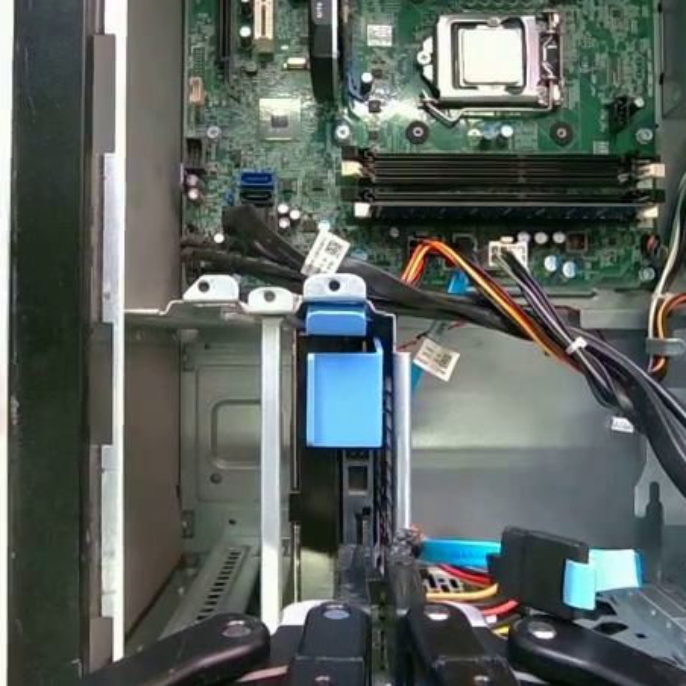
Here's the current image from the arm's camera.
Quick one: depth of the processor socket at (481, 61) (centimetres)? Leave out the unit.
30.6
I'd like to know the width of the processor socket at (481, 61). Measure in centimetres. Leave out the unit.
4.9
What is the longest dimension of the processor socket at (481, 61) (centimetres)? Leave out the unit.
7.4
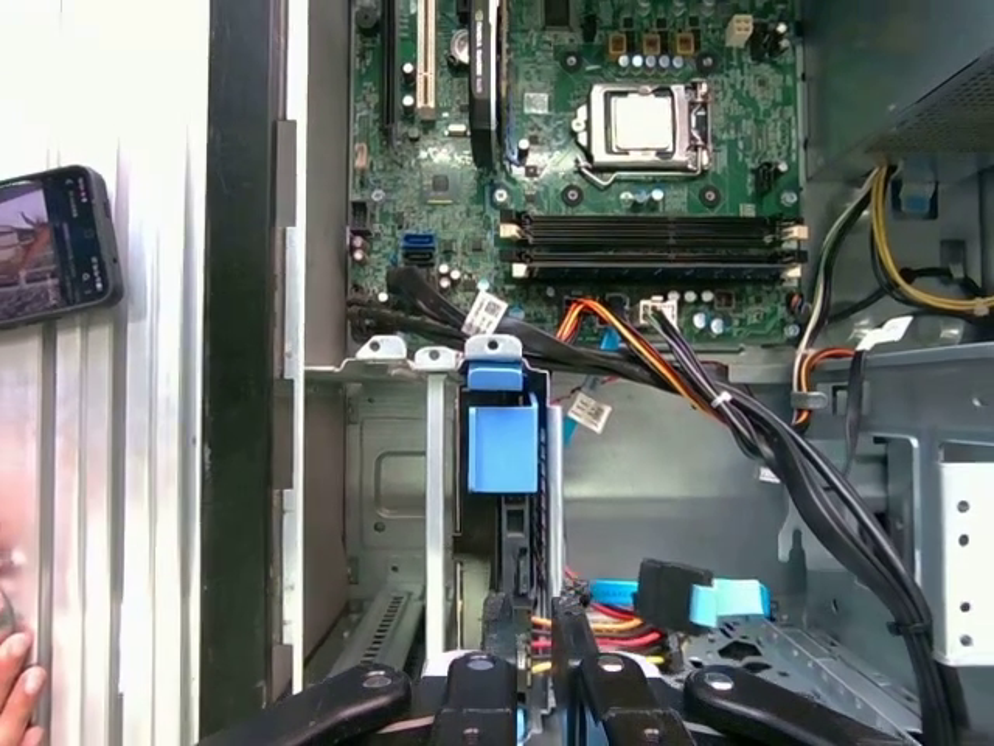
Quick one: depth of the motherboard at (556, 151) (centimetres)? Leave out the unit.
33.2
